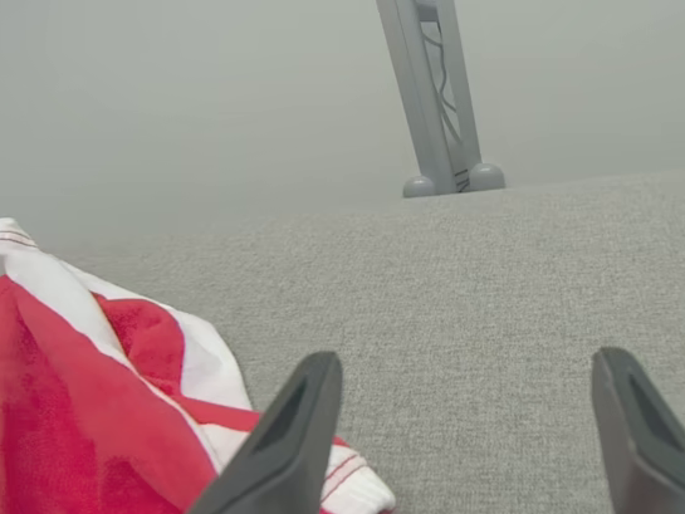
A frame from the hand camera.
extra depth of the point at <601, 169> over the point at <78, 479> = 44.2 centimetres
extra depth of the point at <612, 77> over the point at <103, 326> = 33.2 centimetres
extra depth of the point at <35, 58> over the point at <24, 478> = 53.2 centimetres
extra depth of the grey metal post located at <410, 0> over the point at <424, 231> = 28.4 centimetres
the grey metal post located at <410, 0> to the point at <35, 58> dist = 41.2 centimetres
